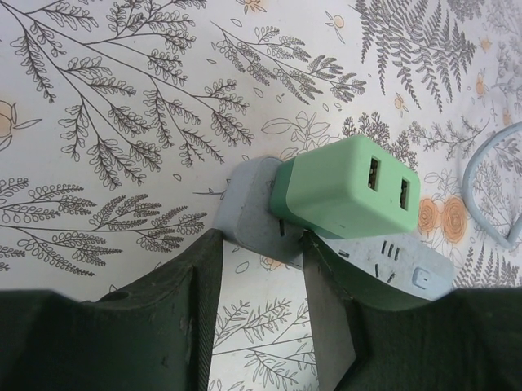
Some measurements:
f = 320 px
grip width for the light green plug at pixel 345,189	0.057 m.
estimated depth of the light green plug at pixel 345,189	0.103 m.
